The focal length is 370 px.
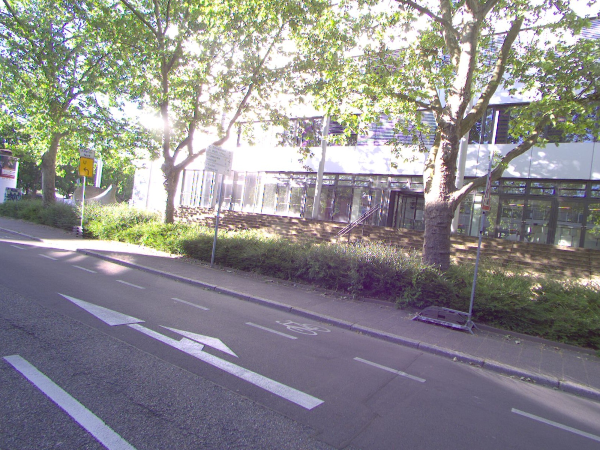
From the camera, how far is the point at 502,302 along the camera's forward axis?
7.21m

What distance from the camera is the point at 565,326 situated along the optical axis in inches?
256

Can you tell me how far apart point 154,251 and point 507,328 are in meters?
11.3

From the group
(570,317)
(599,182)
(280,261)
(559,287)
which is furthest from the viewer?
(599,182)

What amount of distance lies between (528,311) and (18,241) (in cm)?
1550

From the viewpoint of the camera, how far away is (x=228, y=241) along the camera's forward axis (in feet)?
40.5

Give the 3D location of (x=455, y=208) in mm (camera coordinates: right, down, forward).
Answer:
(3620, -368, 8419)

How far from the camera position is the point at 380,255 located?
8.89 metres

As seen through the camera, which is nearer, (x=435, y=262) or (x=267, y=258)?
(x=435, y=262)

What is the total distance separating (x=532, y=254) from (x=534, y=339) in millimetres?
8017

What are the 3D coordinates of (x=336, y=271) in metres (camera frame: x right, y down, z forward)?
(0.95, 1.14, 9.34)

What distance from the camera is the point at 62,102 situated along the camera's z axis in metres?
17.3

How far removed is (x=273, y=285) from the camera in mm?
9687

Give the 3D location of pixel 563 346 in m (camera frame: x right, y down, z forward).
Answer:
(4.75, 2.11, 6.35)

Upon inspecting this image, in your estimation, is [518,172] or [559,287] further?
[518,172]

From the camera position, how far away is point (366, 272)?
343 inches

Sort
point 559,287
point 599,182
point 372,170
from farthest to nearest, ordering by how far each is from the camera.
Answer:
point 372,170 > point 599,182 > point 559,287

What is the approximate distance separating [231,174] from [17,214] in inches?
613

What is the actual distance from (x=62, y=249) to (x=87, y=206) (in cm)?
610

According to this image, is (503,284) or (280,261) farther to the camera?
(280,261)

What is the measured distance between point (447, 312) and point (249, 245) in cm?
690

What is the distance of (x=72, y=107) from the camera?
1808 cm

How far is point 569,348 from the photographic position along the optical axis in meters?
6.29
